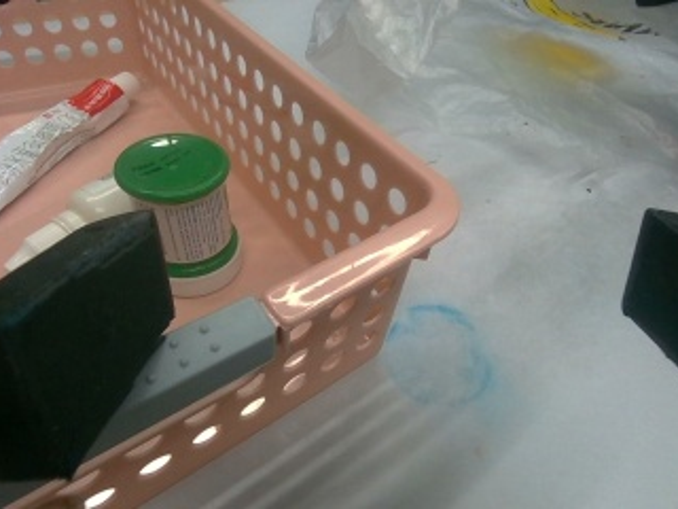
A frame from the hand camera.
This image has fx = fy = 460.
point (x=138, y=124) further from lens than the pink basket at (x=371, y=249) yes
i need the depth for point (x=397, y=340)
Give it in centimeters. ~19.4 cm
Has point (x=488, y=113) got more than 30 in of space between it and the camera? no
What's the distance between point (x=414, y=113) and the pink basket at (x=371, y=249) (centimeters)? ~23.4 cm
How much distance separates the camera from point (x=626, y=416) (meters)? ~0.175 m
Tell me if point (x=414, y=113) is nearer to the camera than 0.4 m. yes
